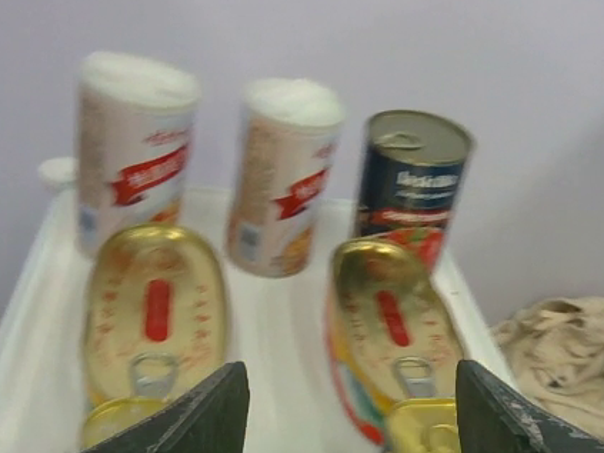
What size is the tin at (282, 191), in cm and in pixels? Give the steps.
Actual size ≈ 13.1 cm
Opposite edges: (272, 275), (297, 80)
Size in pixels = √((297 - 272)² + (275 - 80)²) = 197 px
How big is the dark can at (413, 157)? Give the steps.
Actual size ≈ 9.5 cm
Opposite edges: (389, 237), (427, 112)
Size in pixels = √((427 - 389)² + (237 - 112)²) = 131 px
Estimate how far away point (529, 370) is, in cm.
81.6
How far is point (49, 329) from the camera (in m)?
0.31
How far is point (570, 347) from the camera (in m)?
0.82
